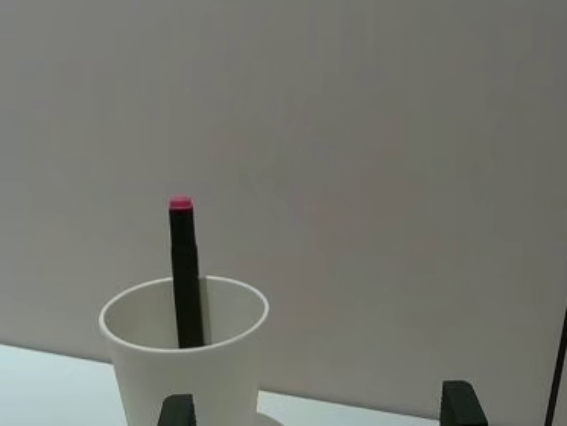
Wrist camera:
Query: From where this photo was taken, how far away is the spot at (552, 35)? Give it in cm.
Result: 31.0 cm
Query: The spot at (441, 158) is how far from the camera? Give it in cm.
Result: 35.1 cm
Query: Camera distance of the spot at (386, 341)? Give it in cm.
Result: 40.2 cm
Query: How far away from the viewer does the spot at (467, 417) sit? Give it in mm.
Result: 146 mm
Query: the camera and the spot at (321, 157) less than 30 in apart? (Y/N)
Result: Y
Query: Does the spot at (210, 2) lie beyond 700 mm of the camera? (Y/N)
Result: N
